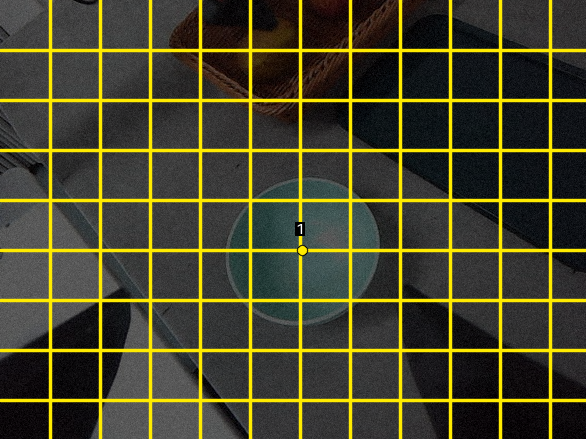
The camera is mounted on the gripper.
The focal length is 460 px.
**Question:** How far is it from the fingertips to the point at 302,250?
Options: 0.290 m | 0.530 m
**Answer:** 0.290 m

